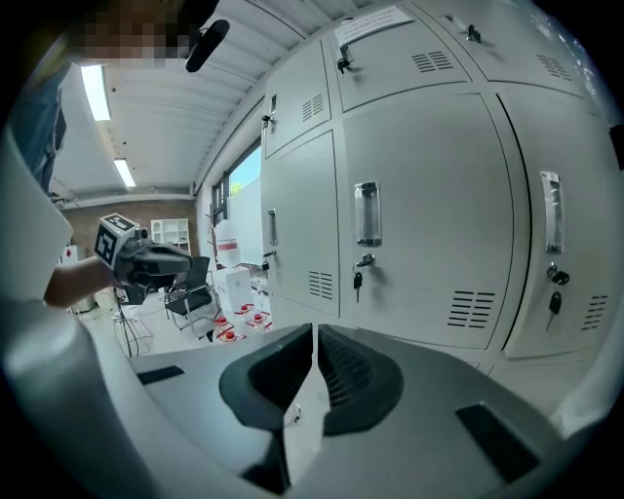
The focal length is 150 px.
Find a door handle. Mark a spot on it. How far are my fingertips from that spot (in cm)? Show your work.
Where the fingertips would meet: pixel (305, 318), depth ≈ 10.7 cm
Door handle: pixel (367, 212), depth ≈ 25.6 cm
Ahead = object depth - fingertip depth = 25.6 - 10.7 = 14.9 cm
Right of the fingertips ≈ 10.4 cm
Down from the fingertips ≈ -12.1 cm
Total distance = √(ahead² + right² + down²) = √(14.9² + 10.4² + (-12.1)²) = 21.8 cm
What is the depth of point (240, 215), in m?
2.398
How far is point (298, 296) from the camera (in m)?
0.409
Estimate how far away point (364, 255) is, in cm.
26.6
